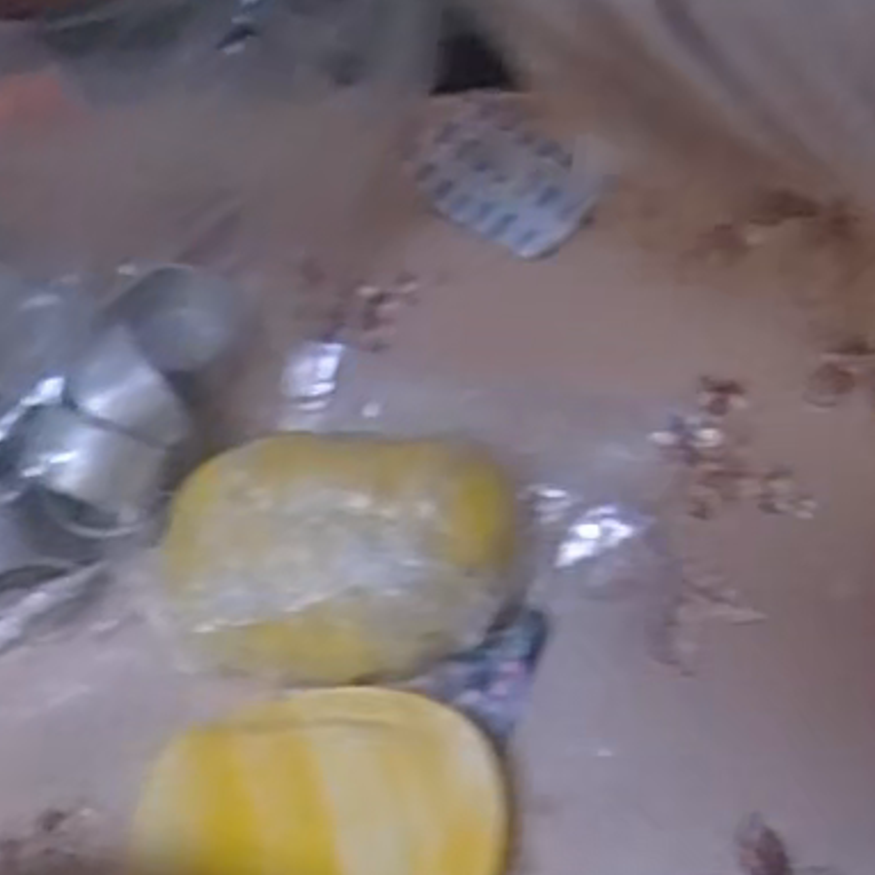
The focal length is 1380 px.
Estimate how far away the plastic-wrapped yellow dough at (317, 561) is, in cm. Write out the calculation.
Edges: (155, 555), (522, 555)
Real size ~ 10.6 cm
Size in pixels = 522 - 155 = 367 px
Distance = focal length * real size / size in pixels = 1380 * 10.6 / 367 = 39.9 cm
